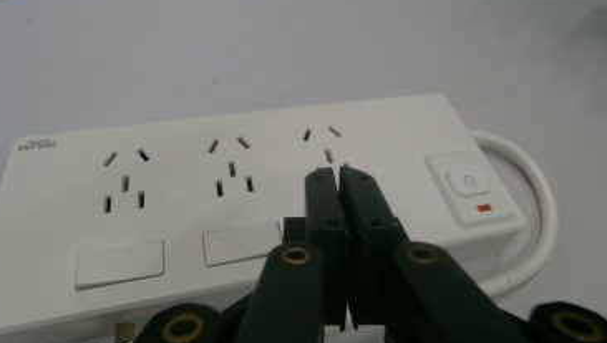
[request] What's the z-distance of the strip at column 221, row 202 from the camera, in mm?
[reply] Somewhere near 145 mm.
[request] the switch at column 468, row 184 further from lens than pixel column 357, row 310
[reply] yes
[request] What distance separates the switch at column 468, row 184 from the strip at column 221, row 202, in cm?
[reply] ~10.7 cm
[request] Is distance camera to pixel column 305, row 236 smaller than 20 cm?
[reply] yes
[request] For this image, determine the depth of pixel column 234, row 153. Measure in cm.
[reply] Looks like 16.1 cm.
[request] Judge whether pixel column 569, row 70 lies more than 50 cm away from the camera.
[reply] no
